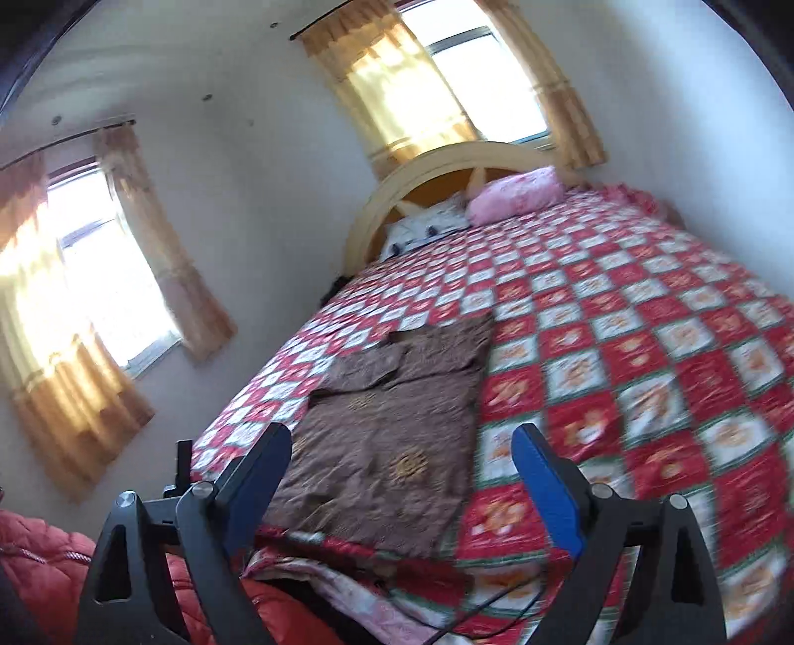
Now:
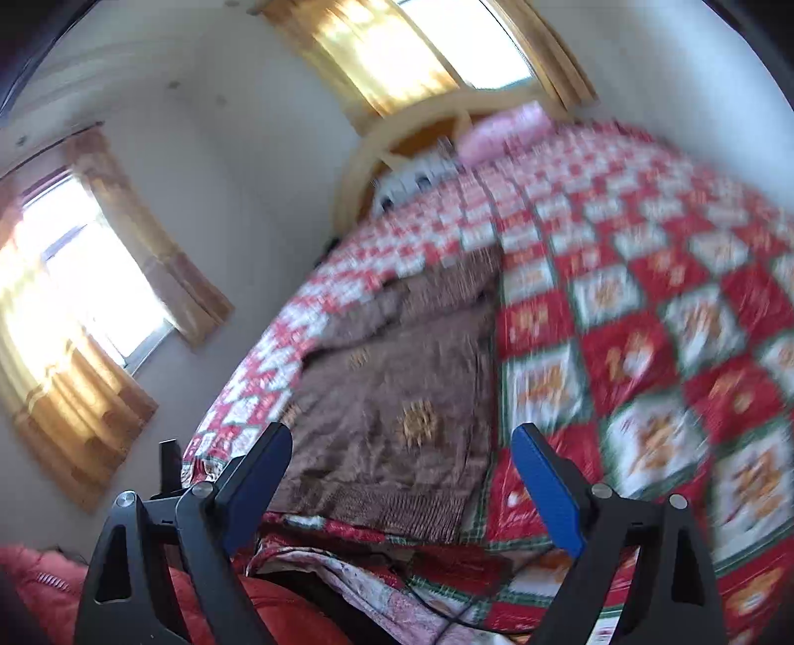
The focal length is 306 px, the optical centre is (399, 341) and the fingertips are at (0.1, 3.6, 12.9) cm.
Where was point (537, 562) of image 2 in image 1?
[493, 580]
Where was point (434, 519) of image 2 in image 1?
[416, 540]
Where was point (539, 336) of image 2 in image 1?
[515, 404]
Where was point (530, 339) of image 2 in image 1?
[508, 405]
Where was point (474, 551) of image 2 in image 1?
[444, 568]
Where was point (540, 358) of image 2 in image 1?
[514, 423]
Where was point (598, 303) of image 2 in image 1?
[568, 379]
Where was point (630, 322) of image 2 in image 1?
[591, 398]
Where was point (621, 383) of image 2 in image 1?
[575, 449]
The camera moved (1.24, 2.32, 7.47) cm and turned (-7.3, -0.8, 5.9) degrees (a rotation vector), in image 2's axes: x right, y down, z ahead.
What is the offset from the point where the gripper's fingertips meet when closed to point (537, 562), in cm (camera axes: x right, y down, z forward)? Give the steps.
Match in image 1: (493, 580)
Lens distortion: too large to triangulate
Depth ≈ 17.2 cm
Right of the camera ≈ 10.7 cm
Down from the camera ≈ 17.2 cm
From the fingertips = (right, down, depth) − fingertips = (10.7, 17.2, 17.2) − (0.1, 3.6, 12.9) = (10.6, 13.6, 4.3) cm
Between the fingers? no
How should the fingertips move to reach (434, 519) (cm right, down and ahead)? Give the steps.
Match in image 1: (416, 540)
Lens distortion: too large to triangulate
Depth ≈ 21.9 cm
Right of the camera ≈ 2.9 cm
Down from the camera ≈ 14.7 cm
From the fingertips = (right, down, depth) − fingertips = (2.9, 14.7, 21.9) − (0.1, 3.6, 12.9) = (2.8, 11.1, 9.0) cm
Between the fingers? no
